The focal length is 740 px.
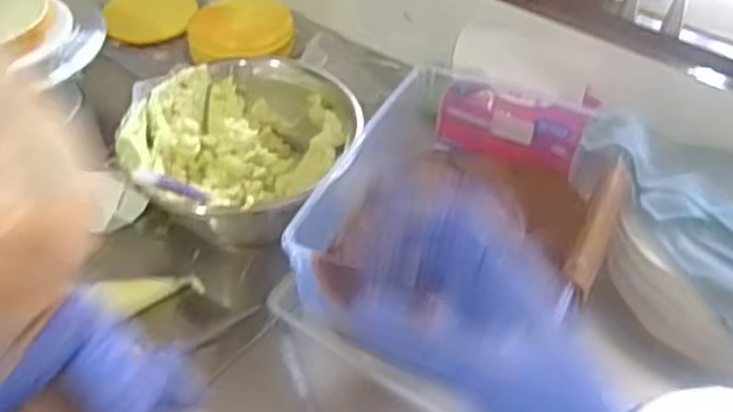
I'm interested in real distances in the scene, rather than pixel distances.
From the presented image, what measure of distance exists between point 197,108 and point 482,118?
1.259 ft

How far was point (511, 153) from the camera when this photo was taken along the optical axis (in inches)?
38.56

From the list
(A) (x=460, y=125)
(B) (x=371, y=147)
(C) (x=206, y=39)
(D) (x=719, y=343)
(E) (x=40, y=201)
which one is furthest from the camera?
(C) (x=206, y=39)

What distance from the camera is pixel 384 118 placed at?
913 millimetres

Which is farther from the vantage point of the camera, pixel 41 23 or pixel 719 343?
pixel 41 23

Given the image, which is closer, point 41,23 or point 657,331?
point 657,331

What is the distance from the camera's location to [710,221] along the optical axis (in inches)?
31.71

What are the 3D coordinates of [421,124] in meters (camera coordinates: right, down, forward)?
(0.077, -0.113, 1.032)

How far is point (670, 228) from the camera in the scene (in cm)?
80.8

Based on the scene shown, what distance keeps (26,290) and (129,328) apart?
0.68 metres

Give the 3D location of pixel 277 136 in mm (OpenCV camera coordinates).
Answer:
(-123, -97, 1031)

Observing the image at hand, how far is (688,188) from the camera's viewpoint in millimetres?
840

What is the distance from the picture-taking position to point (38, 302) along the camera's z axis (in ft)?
0.68

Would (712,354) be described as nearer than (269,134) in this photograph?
Yes

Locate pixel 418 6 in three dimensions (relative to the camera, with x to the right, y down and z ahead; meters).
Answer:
(0.089, -0.340, 1.271)

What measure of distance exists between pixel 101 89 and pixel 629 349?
33.55 inches

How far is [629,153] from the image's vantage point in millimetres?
855

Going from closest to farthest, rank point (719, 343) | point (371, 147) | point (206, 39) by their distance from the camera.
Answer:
point (719, 343), point (371, 147), point (206, 39)

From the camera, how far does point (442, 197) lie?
2.933ft

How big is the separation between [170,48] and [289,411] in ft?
2.41

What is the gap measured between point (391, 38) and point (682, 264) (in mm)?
691

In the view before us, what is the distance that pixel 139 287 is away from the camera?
82.2cm

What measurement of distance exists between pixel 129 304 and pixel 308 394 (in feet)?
0.72
